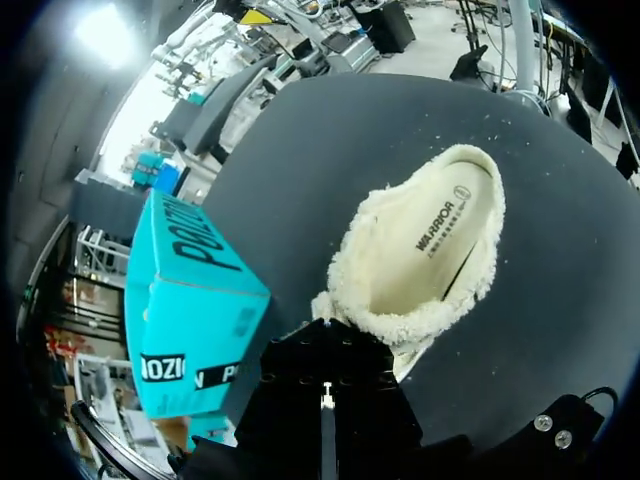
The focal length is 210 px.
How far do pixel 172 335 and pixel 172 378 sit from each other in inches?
3.39

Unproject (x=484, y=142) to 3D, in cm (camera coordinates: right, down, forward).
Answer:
(17.8, -12.1, 17.1)

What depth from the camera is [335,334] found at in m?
0.098

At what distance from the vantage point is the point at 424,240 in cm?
16.2

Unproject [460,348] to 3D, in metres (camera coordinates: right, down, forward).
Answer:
(0.116, 0.089, 0.146)

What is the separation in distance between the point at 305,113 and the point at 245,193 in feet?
0.652

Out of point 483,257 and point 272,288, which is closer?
point 483,257

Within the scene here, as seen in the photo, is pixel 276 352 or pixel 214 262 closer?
pixel 276 352

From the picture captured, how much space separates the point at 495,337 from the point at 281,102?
1.969 feet

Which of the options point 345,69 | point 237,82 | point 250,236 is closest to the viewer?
point 250,236

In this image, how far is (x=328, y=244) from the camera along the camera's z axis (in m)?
0.246

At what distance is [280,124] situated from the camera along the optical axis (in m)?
0.391

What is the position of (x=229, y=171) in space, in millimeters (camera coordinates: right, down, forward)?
(-245, -187, 453)

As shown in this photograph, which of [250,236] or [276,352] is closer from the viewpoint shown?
[276,352]

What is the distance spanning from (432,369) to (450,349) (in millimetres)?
25

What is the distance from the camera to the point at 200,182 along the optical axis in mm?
1000

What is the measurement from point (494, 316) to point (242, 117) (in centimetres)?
340.6

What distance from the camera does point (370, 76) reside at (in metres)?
0.294

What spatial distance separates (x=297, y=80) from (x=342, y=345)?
61.9 centimetres

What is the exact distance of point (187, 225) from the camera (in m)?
0.299

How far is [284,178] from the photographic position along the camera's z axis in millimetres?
324

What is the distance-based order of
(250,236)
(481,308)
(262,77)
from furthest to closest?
(262,77), (250,236), (481,308)

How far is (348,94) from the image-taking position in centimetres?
30.7
